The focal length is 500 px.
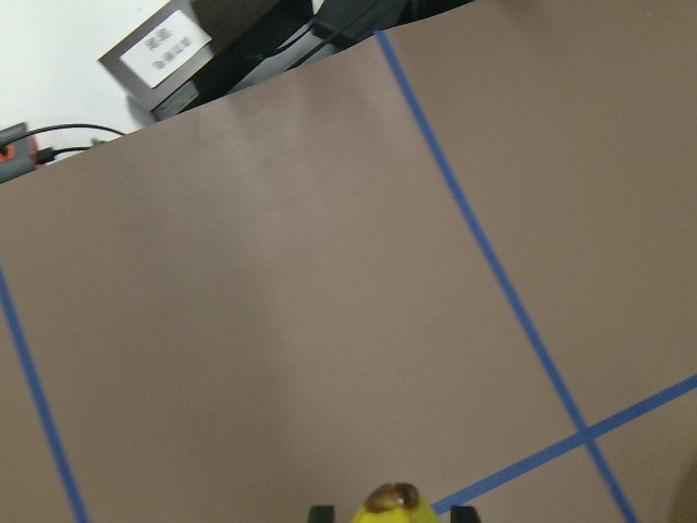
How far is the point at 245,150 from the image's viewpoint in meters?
0.456

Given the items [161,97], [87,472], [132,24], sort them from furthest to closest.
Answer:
1. [132,24]
2. [161,97]
3. [87,472]

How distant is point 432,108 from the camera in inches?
18.38

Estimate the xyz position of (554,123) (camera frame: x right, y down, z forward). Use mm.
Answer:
(191, -126, 466)

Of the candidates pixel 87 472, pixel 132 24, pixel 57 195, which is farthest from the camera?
pixel 132 24

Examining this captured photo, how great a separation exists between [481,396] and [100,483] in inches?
12.48

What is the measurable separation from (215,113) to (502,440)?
1.247 feet

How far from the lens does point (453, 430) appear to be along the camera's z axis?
41.4 cm

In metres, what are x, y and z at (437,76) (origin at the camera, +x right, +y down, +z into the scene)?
(0.083, -0.172, 0.472)

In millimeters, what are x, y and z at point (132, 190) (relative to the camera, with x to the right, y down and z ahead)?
(-192, -62, 446)

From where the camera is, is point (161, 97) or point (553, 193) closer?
point (553, 193)

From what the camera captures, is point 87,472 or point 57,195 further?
point 57,195

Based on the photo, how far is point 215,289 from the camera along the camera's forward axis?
43.2 cm

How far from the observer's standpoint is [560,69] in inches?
18.73

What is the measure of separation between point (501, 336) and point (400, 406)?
10.5 centimetres

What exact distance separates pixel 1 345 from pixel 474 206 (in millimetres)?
422

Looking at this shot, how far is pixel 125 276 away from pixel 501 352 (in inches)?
12.91

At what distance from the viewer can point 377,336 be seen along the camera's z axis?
0.427m

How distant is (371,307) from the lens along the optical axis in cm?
43.2

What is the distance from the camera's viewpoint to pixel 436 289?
17.14 inches

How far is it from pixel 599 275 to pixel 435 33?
0.271 metres

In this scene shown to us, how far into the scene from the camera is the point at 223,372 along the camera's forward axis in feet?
1.376

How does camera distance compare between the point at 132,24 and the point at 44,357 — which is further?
the point at 132,24
